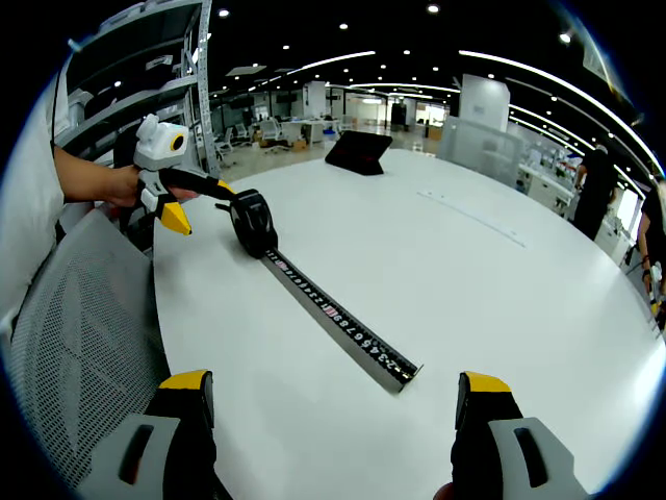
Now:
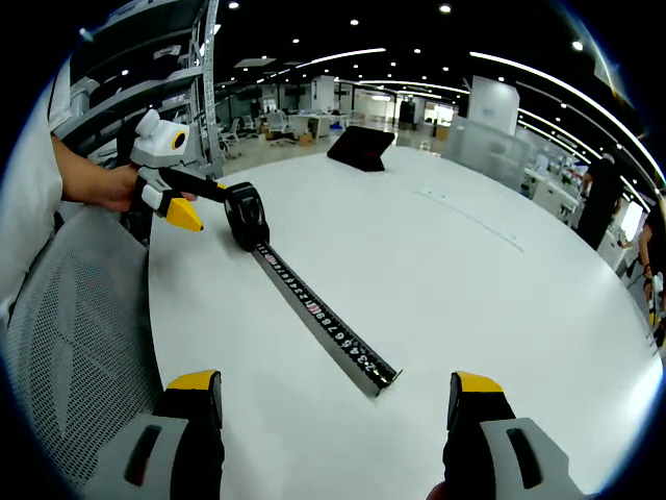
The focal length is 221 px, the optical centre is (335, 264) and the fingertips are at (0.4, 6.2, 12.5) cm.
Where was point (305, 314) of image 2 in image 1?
[321, 316]
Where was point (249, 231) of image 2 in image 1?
[255, 237]
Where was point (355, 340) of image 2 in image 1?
[374, 339]
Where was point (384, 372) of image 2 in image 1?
[404, 368]
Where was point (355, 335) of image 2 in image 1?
[374, 335]
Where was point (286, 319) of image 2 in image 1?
[296, 321]
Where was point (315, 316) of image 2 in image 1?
[333, 318]
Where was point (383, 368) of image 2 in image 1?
[403, 365]
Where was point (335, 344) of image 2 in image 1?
[355, 344]
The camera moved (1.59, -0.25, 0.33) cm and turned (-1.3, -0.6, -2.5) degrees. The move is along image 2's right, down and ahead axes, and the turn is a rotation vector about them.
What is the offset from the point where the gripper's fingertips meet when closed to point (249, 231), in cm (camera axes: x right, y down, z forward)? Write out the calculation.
Match in image 1: (255, 237)
Lens distortion: too large to triangulate
Depth by eye ≈ 27.8 cm
Right of the camera ≈ -11.6 cm
Down from the camera ≈ -4.3 cm
Offset = (right, down, depth) - fingertips = (-11.6, -4.3, 27.8) - (0.4, 6.2, 12.5) = (-12.0, -10.5, 15.3) cm
Is that point where the fingertips would close? no
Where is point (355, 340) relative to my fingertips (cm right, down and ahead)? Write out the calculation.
Match in image 1: (374, 339)
Lens distortion: small
Corrected for the turn = (374, 339) rotated by (1.3, 0.6, 2.5) degrees = (373, 335)
Shift in x = 373 - 355 = 18 px
Pixels from centre = 373 - 335 = 38 px
Depth = (focal length · move right - pixels from centre · move ahead) / shift = (221 · 1.59 - 38 · 0.33) / 18 = (351.39 - 12.54) / 18 = 338.85 / 18 = 18.8 cm
Right of the camera ≈ 1.7 cm
Down from the camera ≈ 6.8 cm
Offset = (right, down, depth) - fingertips = (1.7, 6.8, 18.8) - (0.4, 6.2, 12.5) = (1.3, 0.6, 6.3) cm
Is that point where the fingertips would close? no
